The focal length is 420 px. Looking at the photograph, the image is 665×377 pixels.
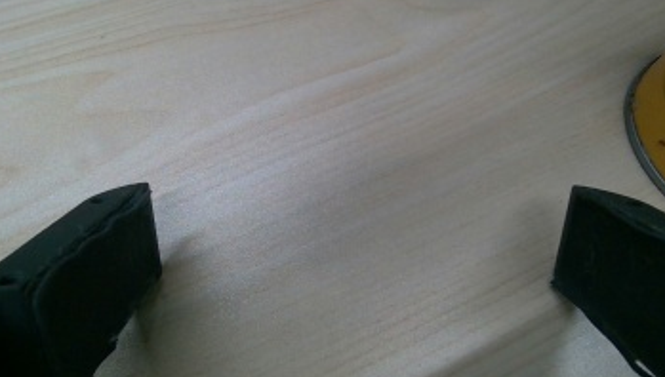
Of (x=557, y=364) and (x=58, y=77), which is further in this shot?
(x=58, y=77)

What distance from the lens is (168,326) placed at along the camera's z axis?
98 mm

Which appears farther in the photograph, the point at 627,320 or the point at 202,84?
the point at 202,84

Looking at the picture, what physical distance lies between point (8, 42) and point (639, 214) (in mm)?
182

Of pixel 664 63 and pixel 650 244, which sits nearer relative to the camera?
pixel 650 244

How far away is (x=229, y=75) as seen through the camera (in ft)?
0.431

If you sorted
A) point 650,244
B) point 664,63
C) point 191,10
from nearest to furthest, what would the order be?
point 650,244
point 664,63
point 191,10

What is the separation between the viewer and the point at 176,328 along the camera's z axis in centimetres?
9.8

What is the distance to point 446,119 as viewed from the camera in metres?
0.126

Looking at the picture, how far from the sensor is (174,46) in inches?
5.35

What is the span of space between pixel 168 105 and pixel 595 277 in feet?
0.389

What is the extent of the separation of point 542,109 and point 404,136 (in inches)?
1.76

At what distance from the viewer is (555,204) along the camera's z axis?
0.379ft

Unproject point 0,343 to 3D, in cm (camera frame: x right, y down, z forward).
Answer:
(-4.5, 2.1, 5.5)

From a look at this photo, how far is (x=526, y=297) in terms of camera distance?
0.104m

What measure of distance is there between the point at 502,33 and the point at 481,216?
7.0 cm

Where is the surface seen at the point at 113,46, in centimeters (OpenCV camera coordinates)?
(-7.3, -4.8, 13.5)

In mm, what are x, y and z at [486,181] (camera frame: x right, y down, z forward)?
(43, -2, 118)

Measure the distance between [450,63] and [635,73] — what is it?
6.0 centimetres

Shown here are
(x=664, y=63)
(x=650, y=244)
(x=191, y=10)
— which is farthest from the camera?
(x=191, y=10)

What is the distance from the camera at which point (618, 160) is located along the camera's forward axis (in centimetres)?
12.2

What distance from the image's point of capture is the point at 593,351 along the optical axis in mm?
99
